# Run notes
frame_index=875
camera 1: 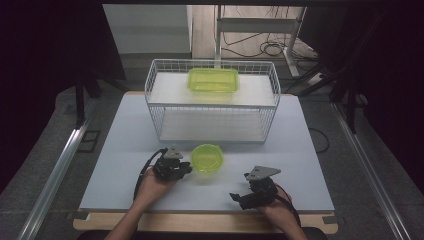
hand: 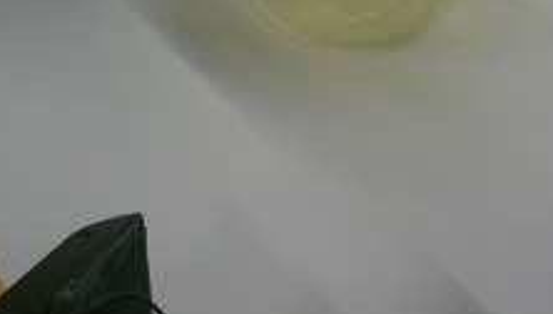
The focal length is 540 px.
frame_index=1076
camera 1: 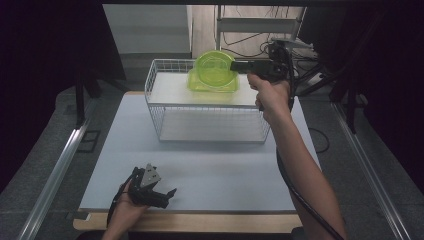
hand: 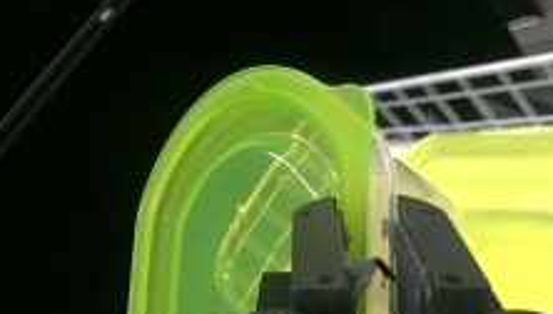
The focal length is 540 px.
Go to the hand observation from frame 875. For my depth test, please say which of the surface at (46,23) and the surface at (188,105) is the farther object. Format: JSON {"answer": "surface at (46,23)"}
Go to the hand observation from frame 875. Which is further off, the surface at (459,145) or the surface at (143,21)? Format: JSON {"answer": "surface at (143,21)"}
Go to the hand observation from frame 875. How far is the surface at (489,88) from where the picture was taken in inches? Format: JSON {"answer_in": 6.5}
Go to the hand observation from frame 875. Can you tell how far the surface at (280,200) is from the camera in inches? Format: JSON {"answer_in": 5.9}
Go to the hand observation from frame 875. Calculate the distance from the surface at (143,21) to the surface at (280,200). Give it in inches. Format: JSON {"answer_in": 3.6}
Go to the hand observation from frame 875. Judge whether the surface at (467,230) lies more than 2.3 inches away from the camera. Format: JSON {"answer": true}
